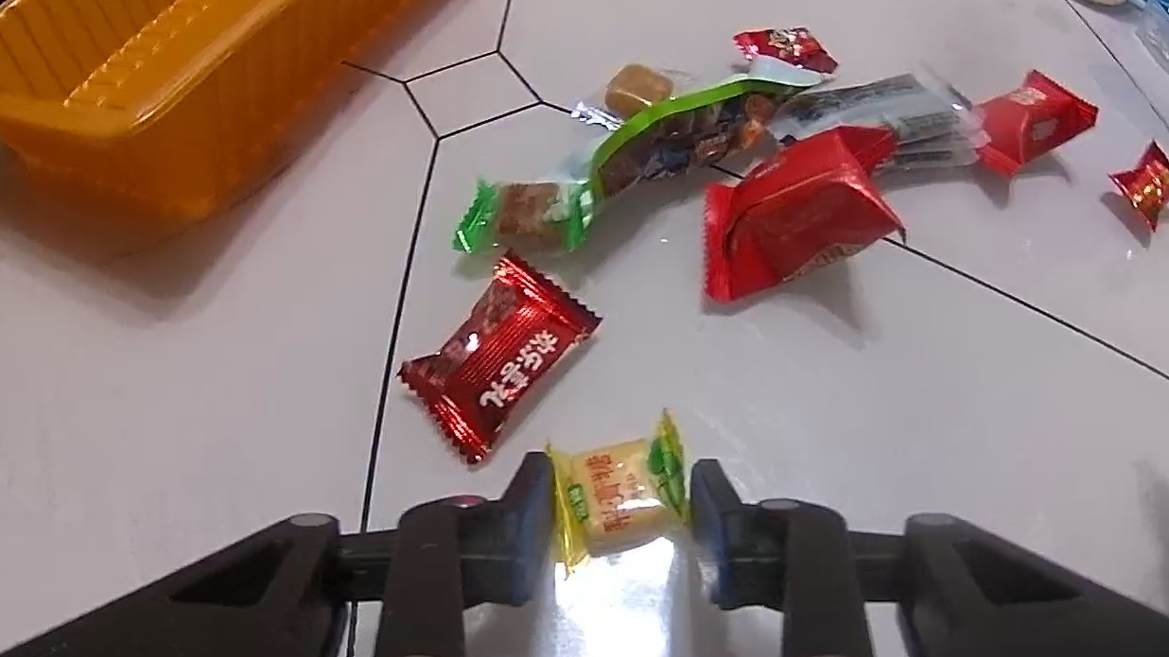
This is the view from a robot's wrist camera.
<question>If the photo is cropped starting at the lower edge, would the large red packet seen at x=809, y=208 be removed before the red pouch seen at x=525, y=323?
Options: no | yes</question>
<answer>no</answer>
<question>Which horizontal direction in the camera image points from the large red packet seen at x=809, y=208 toward the red pouch: left or right?
Options: right | left</question>
<answer>left</answer>
<question>Which of the large red packet seen at x=809, y=208 or the red pouch does not have the other one to its right, from the camera's view?
Options: the red pouch | the large red packet</question>
<answer>the large red packet</answer>
<question>Moving your eyes upward from the bottom of the picture, which do you hit first: the red pouch or the large red packet seen at x=809, y=208?
Options: the large red packet | the red pouch</question>
<answer>the red pouch</answer>
